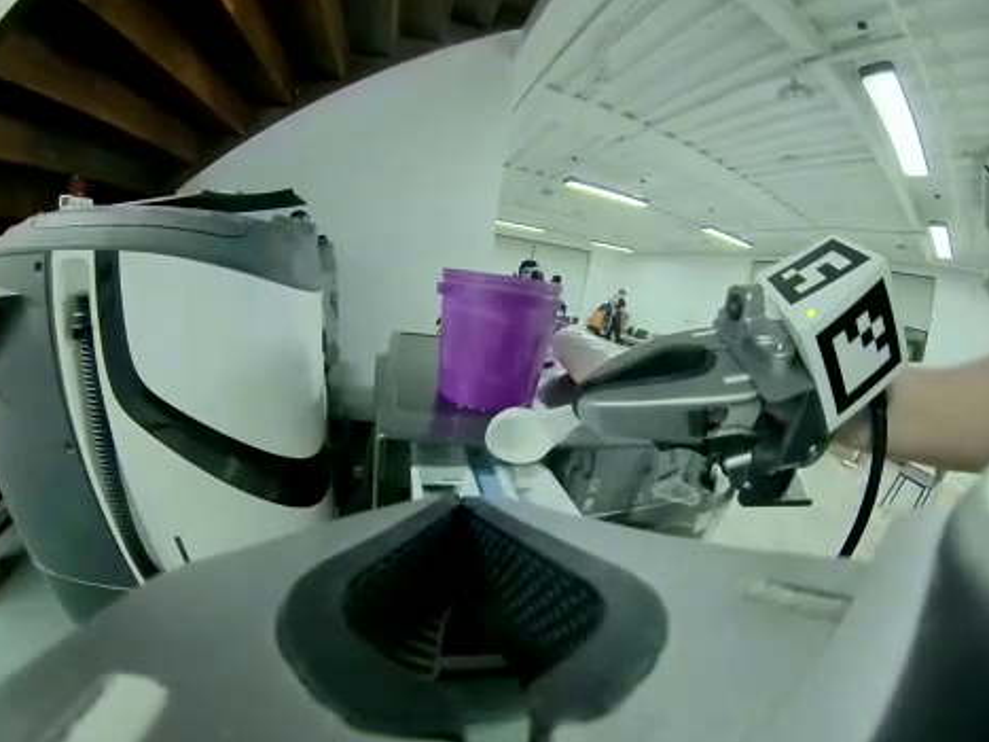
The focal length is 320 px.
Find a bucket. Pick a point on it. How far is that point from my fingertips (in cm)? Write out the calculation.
Where the fingertips would meet: pixel (475, 486), depth ≈ 11.0 cm
Bucket: pixel (498, 342), depth ≈ 36.7 cm
Forward = object depth - fingertip depth = 36.7 - 11.0 = 25.7 cm
Right of the fingertips ≈ 4.4 cm
Down from the fingertips ≈ -5.0 cm
Straight-line distance = √(forward² + right² + down²) = √(25.7² + 4.4² + (-5.0)²) = 26.5 cm
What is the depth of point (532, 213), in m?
4.335
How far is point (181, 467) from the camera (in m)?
0.351
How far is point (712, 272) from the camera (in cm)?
432.2
